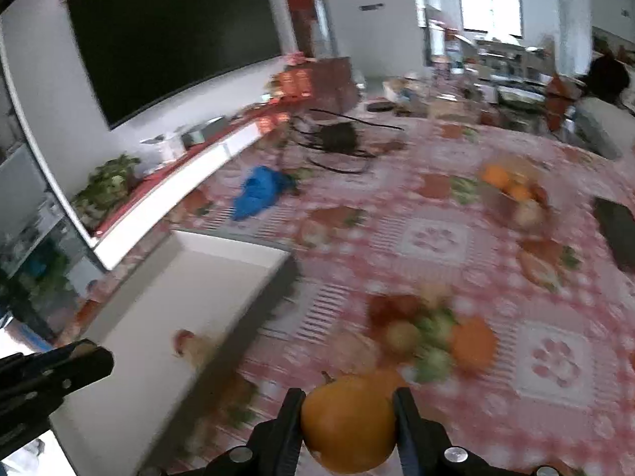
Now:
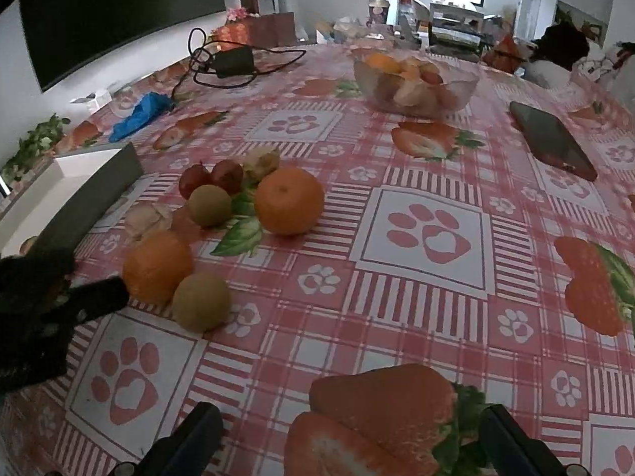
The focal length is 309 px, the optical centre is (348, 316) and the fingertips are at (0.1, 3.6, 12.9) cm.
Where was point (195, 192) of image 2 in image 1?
[392, 326]
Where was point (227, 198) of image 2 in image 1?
[417, 332]
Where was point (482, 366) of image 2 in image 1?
[585, 455]
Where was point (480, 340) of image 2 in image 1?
[584, 439]
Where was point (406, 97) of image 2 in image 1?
[525, 222]
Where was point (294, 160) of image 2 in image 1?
[451, 288]
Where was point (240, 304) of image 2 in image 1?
[447, 424]
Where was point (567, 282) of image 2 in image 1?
out of view
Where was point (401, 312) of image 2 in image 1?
[544, 425]
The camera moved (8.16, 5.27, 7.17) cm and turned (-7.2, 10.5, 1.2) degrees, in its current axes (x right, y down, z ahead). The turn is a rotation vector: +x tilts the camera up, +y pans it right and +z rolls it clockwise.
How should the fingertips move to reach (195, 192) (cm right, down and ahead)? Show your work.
Same point in image 1: (392, 326)
Lens distortion: too large to triangulate
Depth by eye ≈ 15.3 cm
Right of the camera ≈ -8.9 cm
Down from the camera ≈ -7.2 cm
From the fingertips = (right, down, depth) − fingertips = (-8.9, -7.2, 15.3) − (0.1, 3.6, 12.9) = (-9.0, -10.8, 2.4) cm
Would closing now pinch that exact spot? no
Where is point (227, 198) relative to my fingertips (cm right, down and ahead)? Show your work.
Same point in image 1: (417, 332)
Lens distortion: too large to triangulate
Depth by eye ≈ 15.8 cm
Right of the camera ≈ -6.9 cm
Down from the camera ≈ -6.8 cm
From the fingertips = (right, down, depth) − fingertips = (-6.9, -6.8, 15.8) − (0.1, 3.6, 12.9) = (-7.0, -10.4, 2.9) cm
Would closing now pinch that exact spot? no
